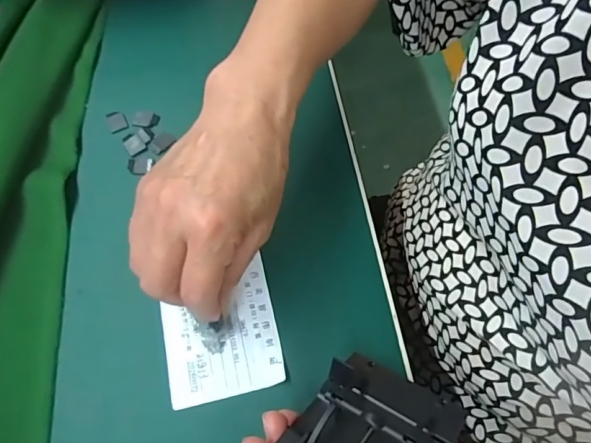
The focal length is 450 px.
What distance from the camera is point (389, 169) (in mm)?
1222

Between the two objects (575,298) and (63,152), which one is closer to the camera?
(575,298)

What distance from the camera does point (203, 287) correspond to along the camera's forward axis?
236 mm

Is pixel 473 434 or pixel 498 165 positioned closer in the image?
pixel 498 165

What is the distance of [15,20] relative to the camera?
399 mm

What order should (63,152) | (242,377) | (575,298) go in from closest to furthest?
(575,298), (242,377), (63,152)

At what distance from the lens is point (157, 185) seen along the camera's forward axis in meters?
0.239

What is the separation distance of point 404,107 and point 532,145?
1087 mm

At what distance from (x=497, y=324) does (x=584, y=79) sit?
138 millimetres

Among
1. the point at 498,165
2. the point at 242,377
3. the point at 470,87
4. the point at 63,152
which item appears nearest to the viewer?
the point at 498,165

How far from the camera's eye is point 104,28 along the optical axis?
42.0 cm

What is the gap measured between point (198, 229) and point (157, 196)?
3.0cm

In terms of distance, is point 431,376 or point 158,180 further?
point 431,376

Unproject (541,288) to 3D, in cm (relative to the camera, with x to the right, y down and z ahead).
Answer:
(11.2, 3.1, 20.0)

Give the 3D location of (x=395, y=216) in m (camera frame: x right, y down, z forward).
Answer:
(0.094, -0.003, 0.423)

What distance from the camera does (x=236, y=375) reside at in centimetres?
27.2

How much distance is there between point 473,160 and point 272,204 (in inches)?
4.23

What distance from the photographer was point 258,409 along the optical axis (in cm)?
26.1

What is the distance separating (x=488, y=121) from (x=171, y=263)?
0.560 feet

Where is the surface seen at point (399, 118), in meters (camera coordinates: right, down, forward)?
(0.282, -0.275, 1.243)

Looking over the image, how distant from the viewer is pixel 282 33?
0.869 ft

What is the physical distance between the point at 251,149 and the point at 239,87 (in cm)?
3.9

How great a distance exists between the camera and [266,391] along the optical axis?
0.265 metres
